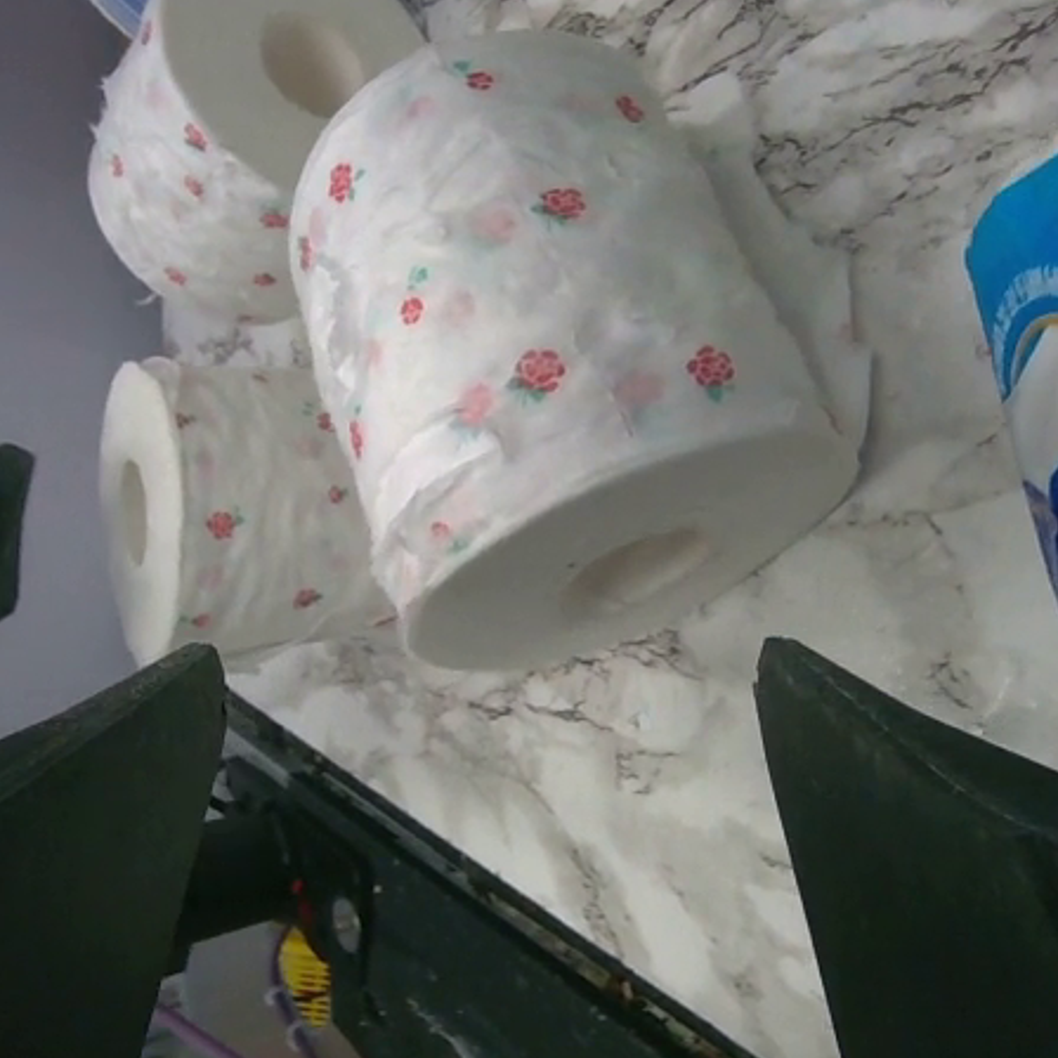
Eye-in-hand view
1. What is the 3D position of the rose-printed roll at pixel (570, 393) relative to the camera, given as x, y, z in cm with axes x right, y up, z backward?
(0.8, 2.7, -17.2)
